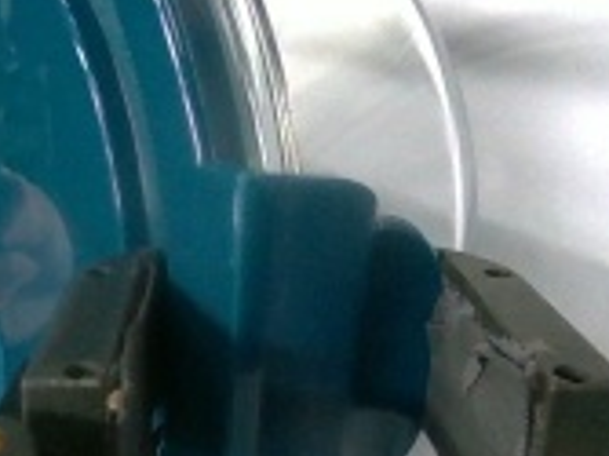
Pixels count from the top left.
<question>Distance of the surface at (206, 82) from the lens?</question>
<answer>9.4 cm, roughly.</answer>
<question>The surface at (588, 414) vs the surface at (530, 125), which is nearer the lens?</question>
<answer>The nearer one is the surface at (588, 414).</answer>
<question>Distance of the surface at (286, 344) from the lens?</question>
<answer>Roughly 9.0 cm from the viewpoint.</answer>
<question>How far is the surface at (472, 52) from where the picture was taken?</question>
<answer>21.1 cm, roughly.</answer>
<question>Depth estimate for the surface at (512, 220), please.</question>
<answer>Roughly 18.0 cm.</answer>
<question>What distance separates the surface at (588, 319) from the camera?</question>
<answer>Close to 15.9 cm.</answer>
